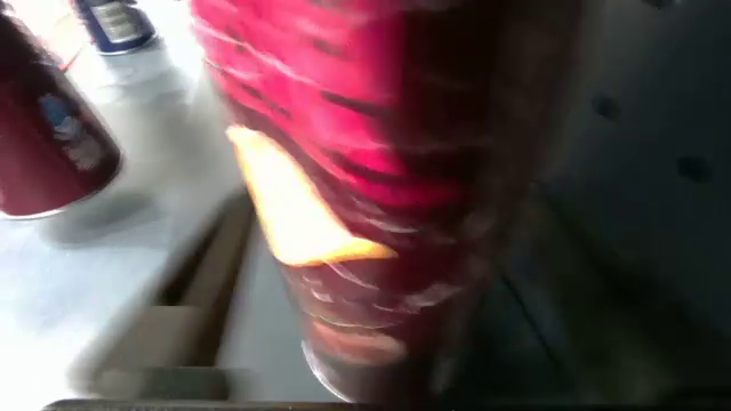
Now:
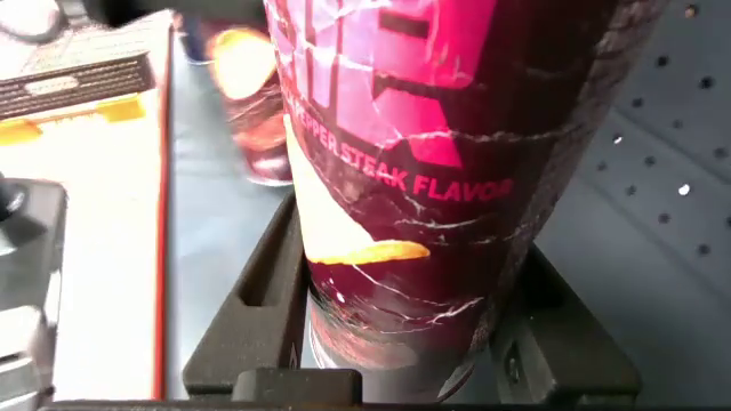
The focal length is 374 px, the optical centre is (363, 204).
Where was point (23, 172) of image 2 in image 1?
out of view
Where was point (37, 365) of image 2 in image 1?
out of view
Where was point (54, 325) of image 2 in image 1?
out of view
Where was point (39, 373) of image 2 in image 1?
out of view
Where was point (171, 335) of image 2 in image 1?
out of view
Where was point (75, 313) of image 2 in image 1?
out of view
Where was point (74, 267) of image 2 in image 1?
out of view
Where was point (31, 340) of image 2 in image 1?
out of view
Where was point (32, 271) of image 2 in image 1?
out of view
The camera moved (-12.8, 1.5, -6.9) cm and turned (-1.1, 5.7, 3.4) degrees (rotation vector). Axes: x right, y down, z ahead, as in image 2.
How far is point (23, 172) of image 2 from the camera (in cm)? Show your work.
Same point in image 1: out of view, so can't triangulate
Depth by eye ≈ 57.9 cm
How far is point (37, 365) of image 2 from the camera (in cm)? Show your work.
Same point in image 1: out of view, so can't triangulate
Depth by eye ≈ 33.2 cm
